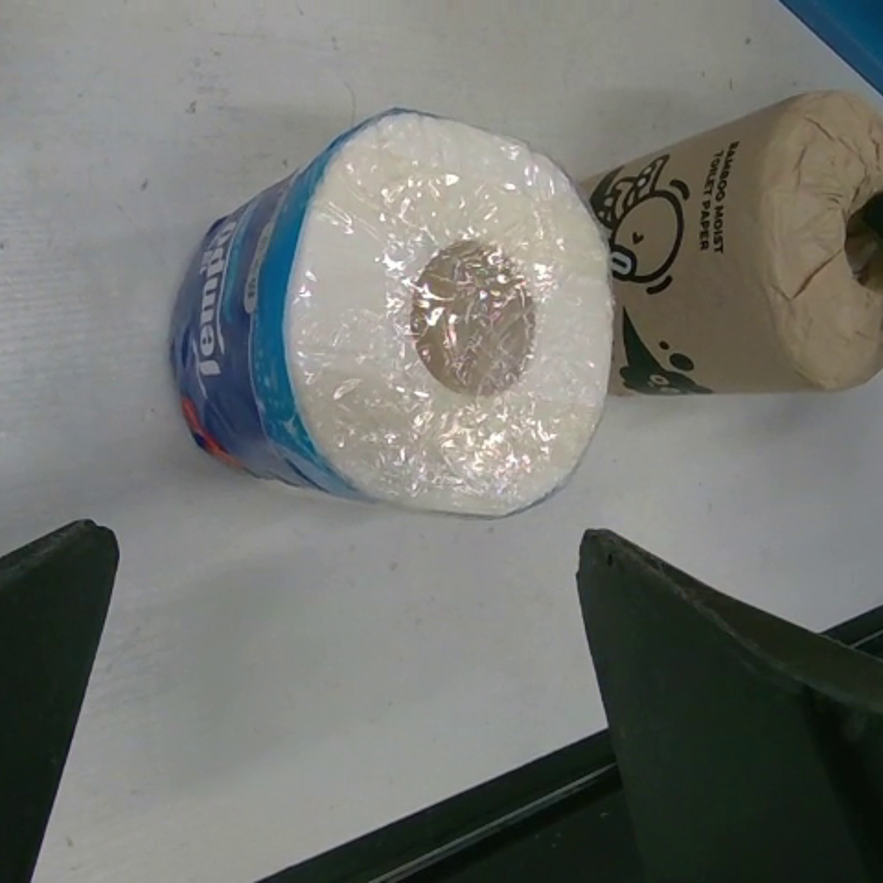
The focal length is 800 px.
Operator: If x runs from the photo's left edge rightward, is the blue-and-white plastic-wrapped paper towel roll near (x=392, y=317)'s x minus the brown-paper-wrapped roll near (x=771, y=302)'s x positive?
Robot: no
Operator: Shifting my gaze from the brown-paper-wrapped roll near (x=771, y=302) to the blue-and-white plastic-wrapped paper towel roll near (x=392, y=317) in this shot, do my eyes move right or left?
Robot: left
